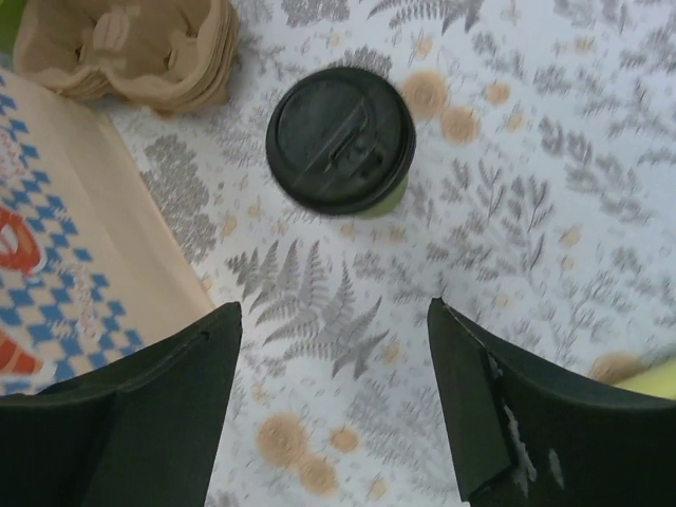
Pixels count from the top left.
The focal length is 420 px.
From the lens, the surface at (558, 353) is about 30.5 cm away.
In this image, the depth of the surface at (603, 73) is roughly 31.0 cm.
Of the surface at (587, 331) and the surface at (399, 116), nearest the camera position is the surface at (399, 116).
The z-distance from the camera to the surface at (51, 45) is 39.0 cm.
